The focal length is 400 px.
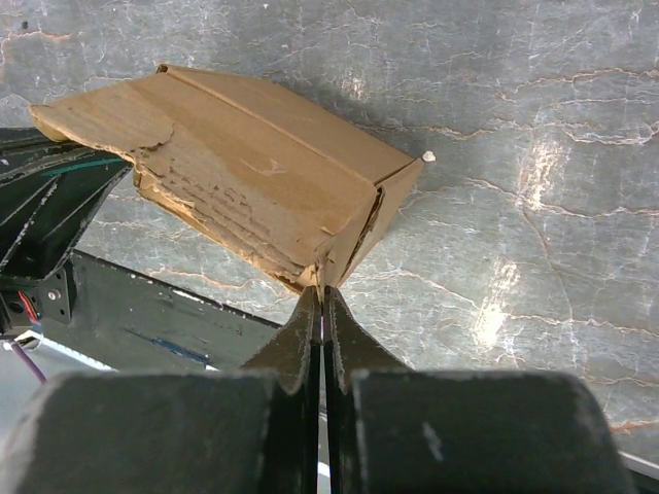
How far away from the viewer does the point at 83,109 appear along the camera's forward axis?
0.14 meters

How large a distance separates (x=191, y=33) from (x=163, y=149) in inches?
7.03

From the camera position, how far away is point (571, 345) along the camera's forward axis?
0.24 meters

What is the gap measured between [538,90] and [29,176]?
0.778 ft

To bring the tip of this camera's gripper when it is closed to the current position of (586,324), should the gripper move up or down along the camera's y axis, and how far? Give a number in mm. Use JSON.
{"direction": "down", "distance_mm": 27}

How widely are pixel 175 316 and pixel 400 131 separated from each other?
0.25 m

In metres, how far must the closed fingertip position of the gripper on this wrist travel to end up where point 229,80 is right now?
0.11

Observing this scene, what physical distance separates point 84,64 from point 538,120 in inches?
12.67

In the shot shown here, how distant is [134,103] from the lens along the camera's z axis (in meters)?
0.15

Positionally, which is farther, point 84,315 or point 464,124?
point 84,315

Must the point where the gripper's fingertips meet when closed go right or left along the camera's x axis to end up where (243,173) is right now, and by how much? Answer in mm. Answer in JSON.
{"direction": "left", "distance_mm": 26}

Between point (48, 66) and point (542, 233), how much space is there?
15.12 inches

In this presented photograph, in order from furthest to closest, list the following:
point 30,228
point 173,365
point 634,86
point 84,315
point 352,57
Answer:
point 84,315 → point 173,365 → point 352,57 → point 634,86 → point 30,228

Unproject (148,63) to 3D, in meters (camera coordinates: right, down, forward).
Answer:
(-0.129, -0.132, 0.287)

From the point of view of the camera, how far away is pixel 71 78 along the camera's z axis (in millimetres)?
315

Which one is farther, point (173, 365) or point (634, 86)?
point (173, 365)

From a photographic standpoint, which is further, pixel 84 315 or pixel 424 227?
pixel 84 315

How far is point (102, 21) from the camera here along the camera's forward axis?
28.9cm

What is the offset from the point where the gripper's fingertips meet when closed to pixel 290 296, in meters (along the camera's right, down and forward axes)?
(-0.026, 0.019, 0.155)

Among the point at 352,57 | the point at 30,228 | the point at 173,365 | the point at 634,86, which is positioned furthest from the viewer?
the point at 173,365

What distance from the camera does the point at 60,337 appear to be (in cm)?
42.3

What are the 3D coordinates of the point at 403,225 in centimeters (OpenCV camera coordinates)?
(4.8, -1.4, 25.7)

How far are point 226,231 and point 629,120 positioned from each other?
0.21 m

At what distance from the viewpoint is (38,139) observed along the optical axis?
0.15 meters

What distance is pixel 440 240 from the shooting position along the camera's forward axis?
251 millimetres

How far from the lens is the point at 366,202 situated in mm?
149

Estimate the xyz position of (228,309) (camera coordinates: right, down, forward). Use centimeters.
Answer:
(-8.2, 5.1, 33.1)
